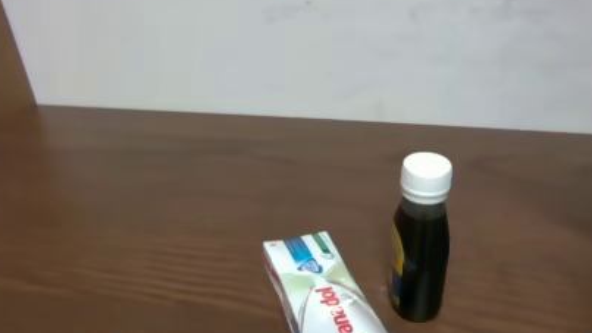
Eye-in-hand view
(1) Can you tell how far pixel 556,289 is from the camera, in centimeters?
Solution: Around 33 centimeters.
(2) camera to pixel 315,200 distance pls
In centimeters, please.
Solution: Looks like 45 centimeters.
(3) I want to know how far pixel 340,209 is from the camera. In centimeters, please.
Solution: 44 centimeters or so.
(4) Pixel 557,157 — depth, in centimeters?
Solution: Its depth is about 51 centimeters.
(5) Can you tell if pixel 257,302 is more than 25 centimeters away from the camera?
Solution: yes
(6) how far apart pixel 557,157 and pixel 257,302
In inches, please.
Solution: They're about 15 inches apart.
